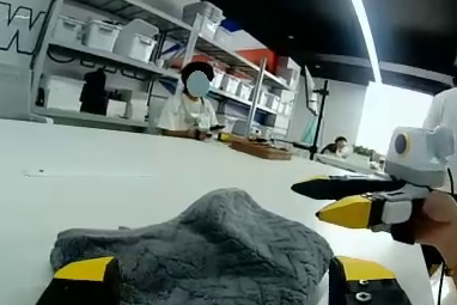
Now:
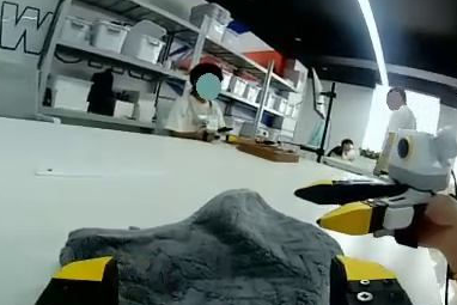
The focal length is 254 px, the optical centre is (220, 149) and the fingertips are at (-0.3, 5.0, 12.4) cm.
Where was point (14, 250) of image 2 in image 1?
[7, 251]
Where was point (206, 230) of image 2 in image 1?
[193, 229]
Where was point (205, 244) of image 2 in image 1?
[191, 244]
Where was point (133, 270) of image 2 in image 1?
[120, 270]
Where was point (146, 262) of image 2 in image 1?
[133, 262]
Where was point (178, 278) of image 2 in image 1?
[164, 277]
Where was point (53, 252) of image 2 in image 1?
[44, 253]
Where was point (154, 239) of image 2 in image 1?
[141, 239]
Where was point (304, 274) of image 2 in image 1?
[290, 273]
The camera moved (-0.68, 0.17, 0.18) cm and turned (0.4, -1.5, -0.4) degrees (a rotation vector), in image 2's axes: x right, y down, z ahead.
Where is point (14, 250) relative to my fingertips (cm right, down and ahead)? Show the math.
Same point in image 1: (7, 251)
Lens distortion: too large to triangulate
Depth by eye ≈ 15.8 cm
Right of the camera ≈ -18.6 cm
Down from the camera ≈ 9.1 cm
Offset = (right, down, depth) − fingertips = (-18.6, 9.1, 15.8) − (-0.3, 5.0, 12.4) = (-18.3, 4.1, 3.4) cm
Would closing now pinch that exact spot? no
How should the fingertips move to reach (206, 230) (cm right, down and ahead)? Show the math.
Same point in image 1: (193, 229)
Lens distortion: small
Corrected for the turn = (193, 229) rotated by (-0.4, 1.5, 0.4) degrees = (199, 231)
Shift in x = 199 − 206 = -7 px, too small to triangulate
Depth by eye ≈ 22.0 cm
Right of the camera ≈ -1.3 cm
Down from the camera ≈ 7.2 cm
Offset = (right, down, depth) − fingertips = (-1.3, 7.2, 22.0) − (-0.3, 5.0, 12.4) = (-1.0, 2.2, 9.6) cm
Would closing now pinch that exact spot? no
